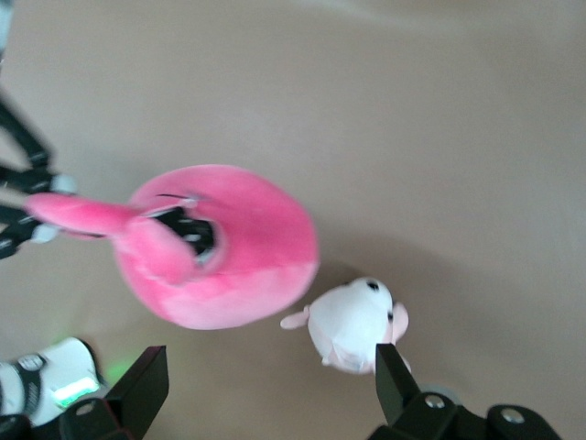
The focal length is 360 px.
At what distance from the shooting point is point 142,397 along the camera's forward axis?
124 millimetres

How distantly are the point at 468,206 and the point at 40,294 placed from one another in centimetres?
105.5

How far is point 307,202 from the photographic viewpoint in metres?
0.601

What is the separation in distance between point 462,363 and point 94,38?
3.408 feet

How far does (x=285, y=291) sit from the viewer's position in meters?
0.348

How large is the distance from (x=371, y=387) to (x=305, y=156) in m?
0.385

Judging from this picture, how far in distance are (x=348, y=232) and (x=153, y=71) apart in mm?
564

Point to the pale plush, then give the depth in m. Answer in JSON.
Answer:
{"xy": [352, 324], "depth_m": 0.395}

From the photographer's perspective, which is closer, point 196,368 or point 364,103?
point 364,103

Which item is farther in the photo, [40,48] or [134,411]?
[40,48]

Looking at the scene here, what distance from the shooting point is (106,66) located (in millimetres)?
841

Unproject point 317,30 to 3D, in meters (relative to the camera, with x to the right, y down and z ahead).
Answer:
(0.037, -0.325, 0.600)

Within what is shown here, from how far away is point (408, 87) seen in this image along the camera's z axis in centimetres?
53.1

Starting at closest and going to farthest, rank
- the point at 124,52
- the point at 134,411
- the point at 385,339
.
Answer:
the point at 134,411
the point at 385,339
the point at 124,52

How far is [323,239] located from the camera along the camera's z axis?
0.586 meters

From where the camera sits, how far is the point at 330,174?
0.584 meters

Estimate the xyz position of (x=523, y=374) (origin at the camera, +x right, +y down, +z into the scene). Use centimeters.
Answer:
(29.8, 20.0, 45.9)

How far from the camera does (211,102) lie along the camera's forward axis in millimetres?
698
